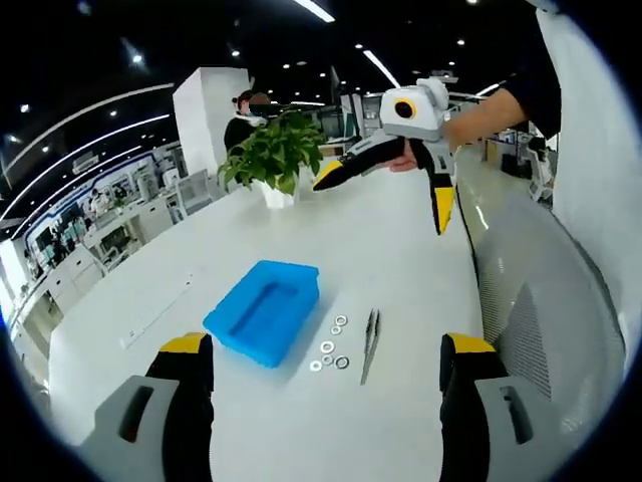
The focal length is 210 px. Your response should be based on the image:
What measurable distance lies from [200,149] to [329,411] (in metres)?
3.57

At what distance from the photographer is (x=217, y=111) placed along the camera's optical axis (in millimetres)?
2452

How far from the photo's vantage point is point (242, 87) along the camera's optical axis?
270.5 centimetres

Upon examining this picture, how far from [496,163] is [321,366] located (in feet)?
19.01

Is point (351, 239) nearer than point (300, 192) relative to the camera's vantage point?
Yes

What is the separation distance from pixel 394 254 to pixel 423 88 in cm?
31.6

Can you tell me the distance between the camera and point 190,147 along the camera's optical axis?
274.8cm

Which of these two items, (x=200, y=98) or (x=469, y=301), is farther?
(x=200, y=98)

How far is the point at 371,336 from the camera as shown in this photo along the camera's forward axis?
26.2 cm

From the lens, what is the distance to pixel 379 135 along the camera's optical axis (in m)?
0.25

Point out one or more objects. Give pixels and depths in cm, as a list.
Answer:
- container (264,308): 33.4 cm

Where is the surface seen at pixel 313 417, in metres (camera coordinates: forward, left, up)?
(0.173, 0.013, -0.193)

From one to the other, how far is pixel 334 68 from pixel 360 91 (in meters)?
4.42

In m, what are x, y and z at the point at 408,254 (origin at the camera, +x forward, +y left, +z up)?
(0.408, -0.170, -0.026)

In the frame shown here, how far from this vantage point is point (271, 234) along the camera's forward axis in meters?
0.58

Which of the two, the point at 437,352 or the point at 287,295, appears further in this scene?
the point at 287,295

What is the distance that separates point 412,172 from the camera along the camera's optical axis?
995 mm

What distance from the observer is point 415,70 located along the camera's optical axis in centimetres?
363.3
